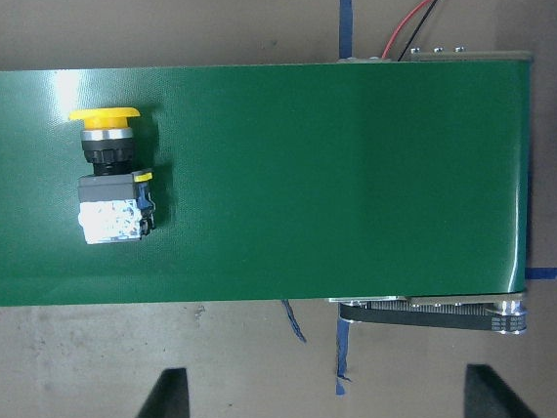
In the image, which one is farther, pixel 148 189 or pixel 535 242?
pixel 535 242

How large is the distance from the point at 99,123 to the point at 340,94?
0.15 m

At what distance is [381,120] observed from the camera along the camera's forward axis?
0.946 feet

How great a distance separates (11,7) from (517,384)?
0.51 m

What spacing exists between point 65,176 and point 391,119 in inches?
8.31

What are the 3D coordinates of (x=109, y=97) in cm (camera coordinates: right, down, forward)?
(-10.6, -7.0, 28.9)

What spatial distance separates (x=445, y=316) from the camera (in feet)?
1.00

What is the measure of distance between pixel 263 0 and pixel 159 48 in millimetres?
87

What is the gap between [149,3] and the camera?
350 mm

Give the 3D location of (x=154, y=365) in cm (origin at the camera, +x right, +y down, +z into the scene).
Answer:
(-10.2, 13.0, 37.7)

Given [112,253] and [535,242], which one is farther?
[535,242]

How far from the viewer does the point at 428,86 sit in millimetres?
285

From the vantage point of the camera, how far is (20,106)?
11.46 inches

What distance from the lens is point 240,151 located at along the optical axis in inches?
11.50

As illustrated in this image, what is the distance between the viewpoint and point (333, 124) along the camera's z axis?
28.9 centimetres

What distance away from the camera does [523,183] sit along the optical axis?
0.29 meters

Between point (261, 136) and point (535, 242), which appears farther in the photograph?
point (535, 242)

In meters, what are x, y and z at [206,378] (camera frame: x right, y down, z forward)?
(-0.060, 0.141, 0.378)

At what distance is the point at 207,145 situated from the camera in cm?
29.2

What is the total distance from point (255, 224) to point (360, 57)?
0.16 meters

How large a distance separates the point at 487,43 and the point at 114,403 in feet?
1.37
